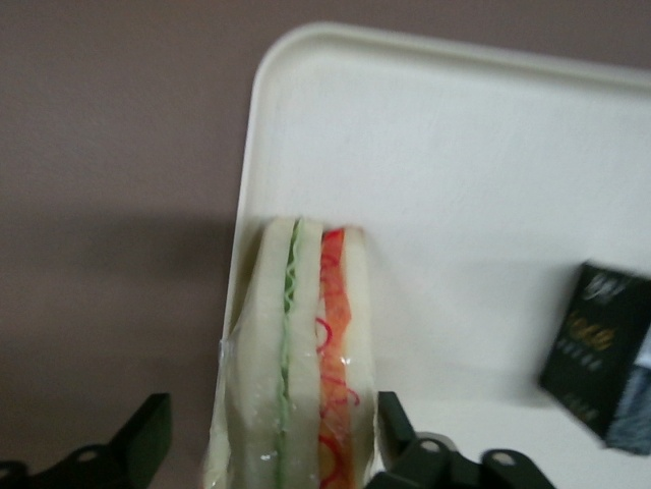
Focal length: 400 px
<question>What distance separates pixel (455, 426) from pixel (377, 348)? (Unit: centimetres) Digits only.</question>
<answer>6.3</answer>
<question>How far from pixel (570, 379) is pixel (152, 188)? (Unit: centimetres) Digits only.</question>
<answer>23.5</answer>
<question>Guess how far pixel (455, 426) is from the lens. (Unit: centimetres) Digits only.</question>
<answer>22.0</answer>
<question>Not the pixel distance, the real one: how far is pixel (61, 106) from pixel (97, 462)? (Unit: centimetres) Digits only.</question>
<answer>18.2</answer>
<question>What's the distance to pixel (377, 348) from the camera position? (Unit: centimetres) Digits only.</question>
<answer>21.6</answer>
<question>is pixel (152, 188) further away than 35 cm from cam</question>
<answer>no</answer>
